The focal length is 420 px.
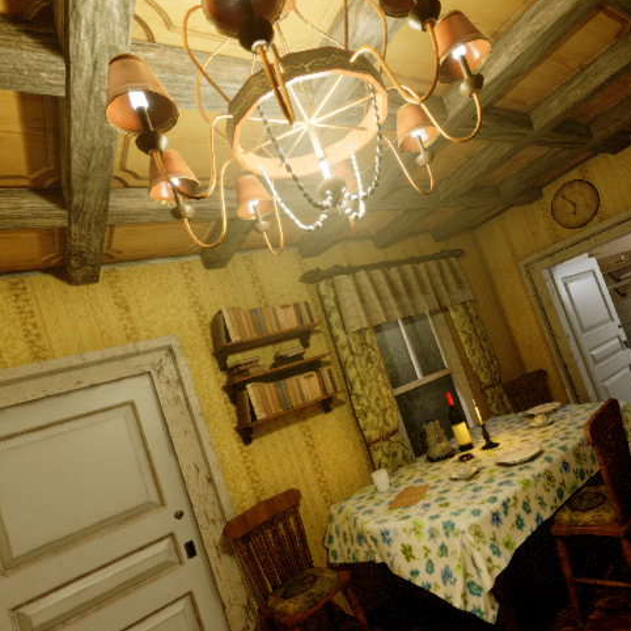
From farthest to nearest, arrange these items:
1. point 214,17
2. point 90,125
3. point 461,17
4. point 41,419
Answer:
point 41,419
point 90,125
point 461,17
point 214,17

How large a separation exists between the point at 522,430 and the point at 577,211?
230 cm

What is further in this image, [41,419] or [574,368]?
[574,368]

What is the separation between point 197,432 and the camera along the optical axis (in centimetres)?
280

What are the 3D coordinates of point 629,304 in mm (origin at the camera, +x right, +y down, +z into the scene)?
(4733, -158, 5901)

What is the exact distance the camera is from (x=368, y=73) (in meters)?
1.11

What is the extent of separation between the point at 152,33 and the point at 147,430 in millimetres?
2148

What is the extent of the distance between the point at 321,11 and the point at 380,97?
0.53 m

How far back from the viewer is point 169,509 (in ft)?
8.68

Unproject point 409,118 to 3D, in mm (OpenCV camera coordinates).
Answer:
(331, -673, 1479)

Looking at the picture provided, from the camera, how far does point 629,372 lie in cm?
457

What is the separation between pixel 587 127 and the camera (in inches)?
122

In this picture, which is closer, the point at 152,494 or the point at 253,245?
the point at 152,494

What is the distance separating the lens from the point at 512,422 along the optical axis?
11.2 feet

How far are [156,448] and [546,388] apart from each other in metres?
3.85

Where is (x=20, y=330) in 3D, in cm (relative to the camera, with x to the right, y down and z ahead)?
(-167, 10, 258)

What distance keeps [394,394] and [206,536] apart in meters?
1.89

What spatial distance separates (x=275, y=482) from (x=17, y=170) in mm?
2262

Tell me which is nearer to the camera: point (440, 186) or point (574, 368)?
point (440, 186)

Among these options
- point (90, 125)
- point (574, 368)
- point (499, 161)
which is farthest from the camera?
point (574, 368)

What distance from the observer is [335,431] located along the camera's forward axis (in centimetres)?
329

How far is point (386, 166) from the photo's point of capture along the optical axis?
8.66 ft

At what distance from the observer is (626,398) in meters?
4.37
